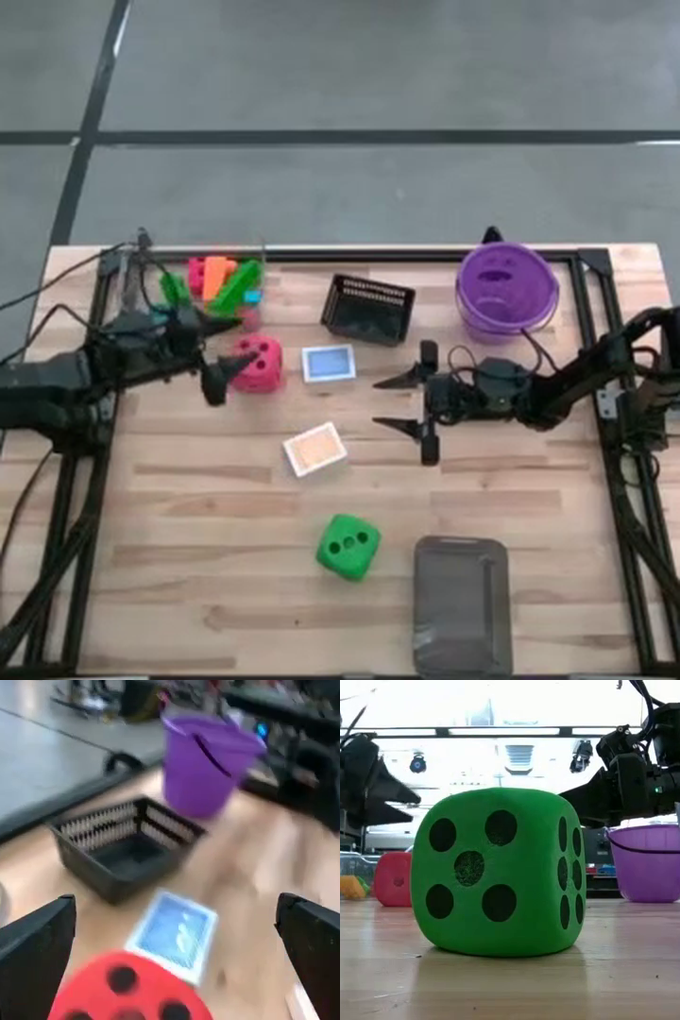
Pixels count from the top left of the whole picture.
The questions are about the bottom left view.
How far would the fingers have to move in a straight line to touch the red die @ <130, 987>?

7.2 centimeters

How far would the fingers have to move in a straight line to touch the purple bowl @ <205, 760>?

36.1 centimeters

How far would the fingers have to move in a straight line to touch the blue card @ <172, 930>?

17.8 centimeters

